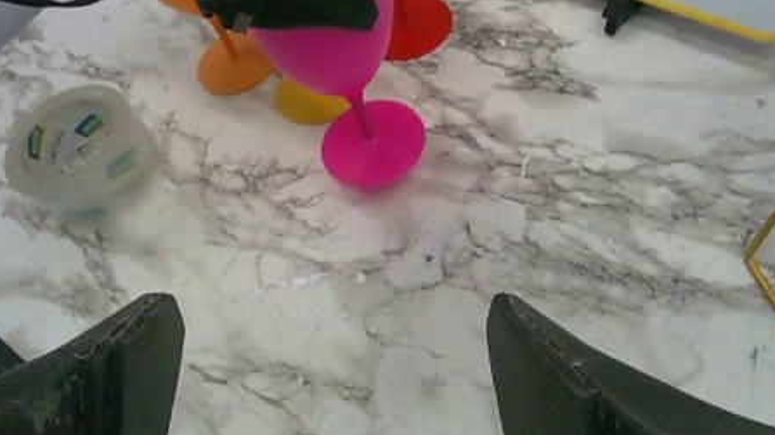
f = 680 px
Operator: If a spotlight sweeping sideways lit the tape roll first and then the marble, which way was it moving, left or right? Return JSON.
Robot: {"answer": "right"}
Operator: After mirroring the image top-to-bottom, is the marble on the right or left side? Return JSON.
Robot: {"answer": "right"}
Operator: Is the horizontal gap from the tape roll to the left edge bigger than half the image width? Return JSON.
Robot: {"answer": "no"}
